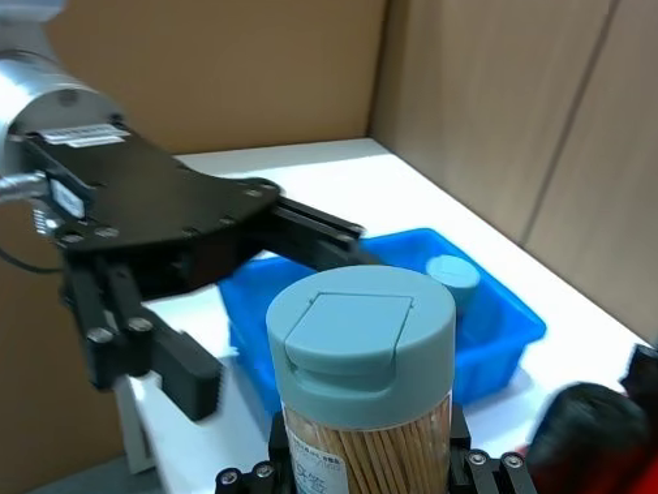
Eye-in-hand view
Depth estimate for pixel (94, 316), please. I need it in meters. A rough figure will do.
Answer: Around 0.14 m.
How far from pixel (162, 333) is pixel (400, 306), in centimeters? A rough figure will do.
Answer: Around 7 cm.
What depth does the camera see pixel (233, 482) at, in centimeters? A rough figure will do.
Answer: Around 14 cm.
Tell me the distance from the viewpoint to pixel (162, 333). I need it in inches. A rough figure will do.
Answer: Around 6 in.
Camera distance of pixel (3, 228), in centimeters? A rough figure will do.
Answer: Around 70 cm.
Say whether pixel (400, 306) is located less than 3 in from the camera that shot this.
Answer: No.
